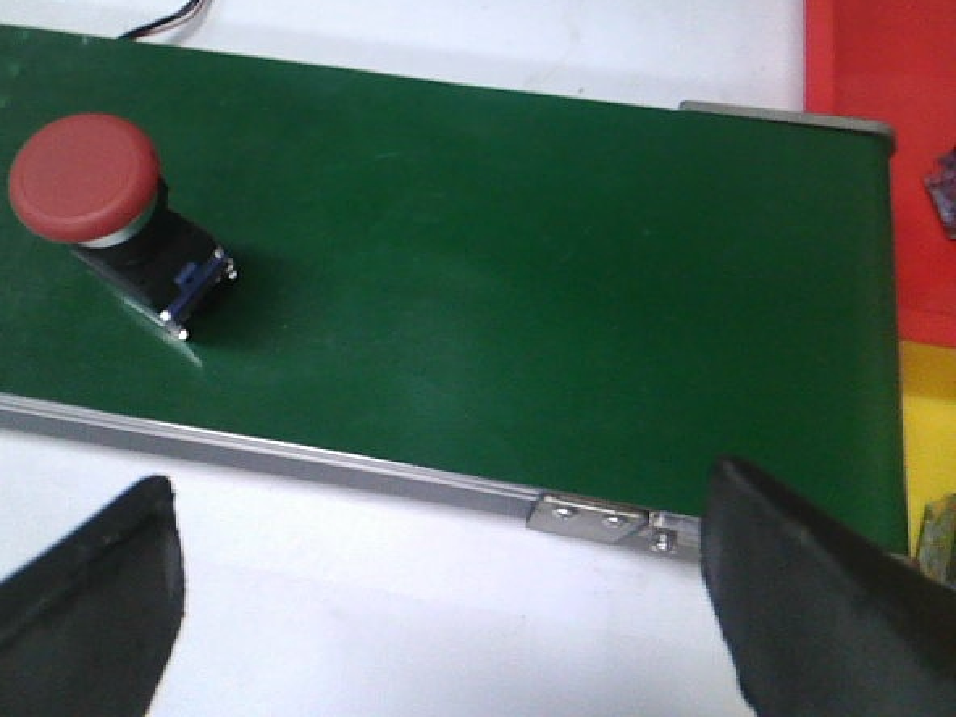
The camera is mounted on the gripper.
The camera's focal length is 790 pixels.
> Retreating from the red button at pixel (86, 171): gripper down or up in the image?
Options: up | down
down
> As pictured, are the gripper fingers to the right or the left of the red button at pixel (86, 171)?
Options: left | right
right
